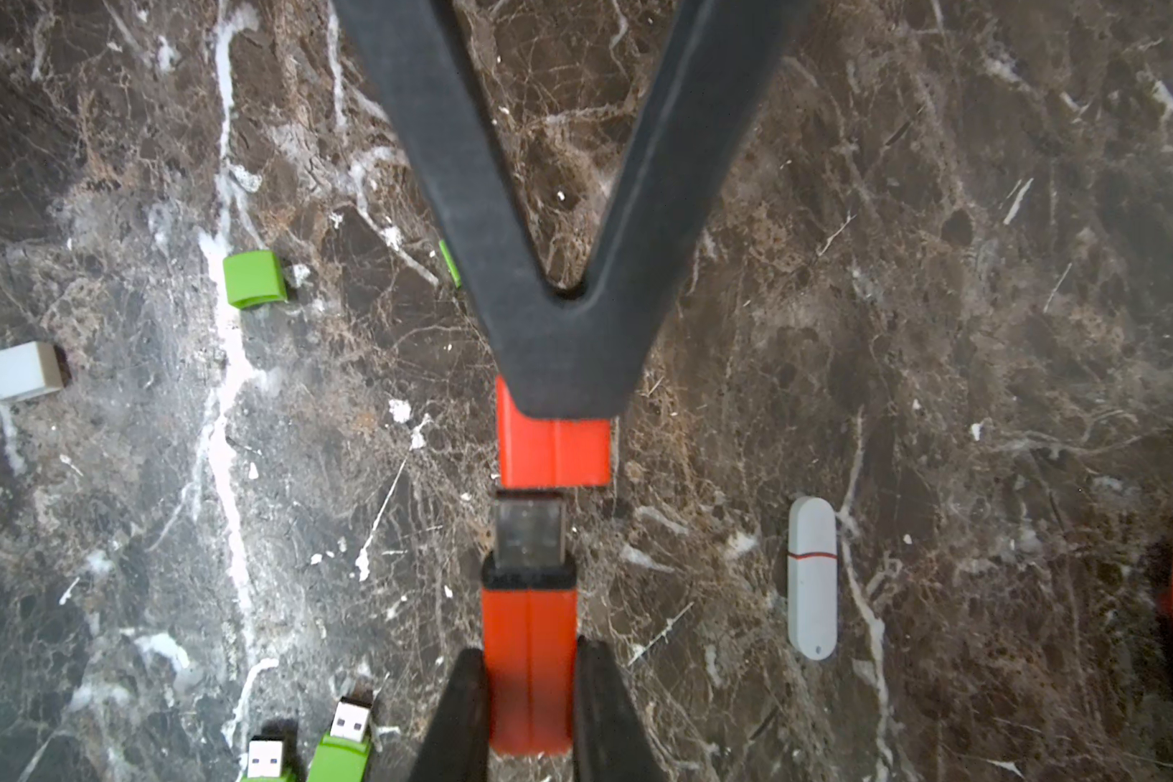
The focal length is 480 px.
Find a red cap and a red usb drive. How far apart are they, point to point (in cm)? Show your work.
Red cap: pixel (553, 448), depth ≈ 7.1 cm
Red usb drive: pixel (529, 630), depth ≈ 8.5 cm
Offset across the image ≈ 3.2 cm
Depth offset = 8.5 − 7.1 = 1.4 cm
Total distance = √(offset across the image² + depth offset²) = √(3.2² + 1.4²) = 3.5 cm
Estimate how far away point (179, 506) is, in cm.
17.8
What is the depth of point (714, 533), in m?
0.200
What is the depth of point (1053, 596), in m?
0.217
